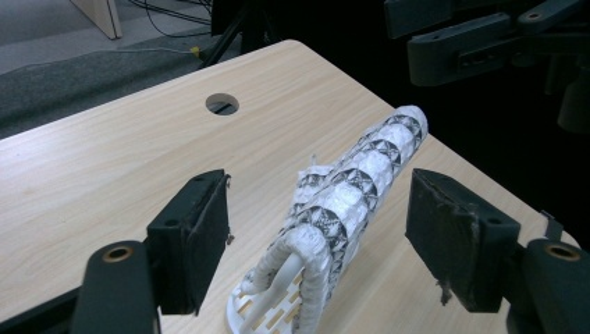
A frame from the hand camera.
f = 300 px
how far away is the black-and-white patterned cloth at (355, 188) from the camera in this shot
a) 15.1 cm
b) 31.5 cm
a)
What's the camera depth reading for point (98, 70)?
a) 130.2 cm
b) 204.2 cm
a)
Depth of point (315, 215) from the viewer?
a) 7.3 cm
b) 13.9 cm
b)
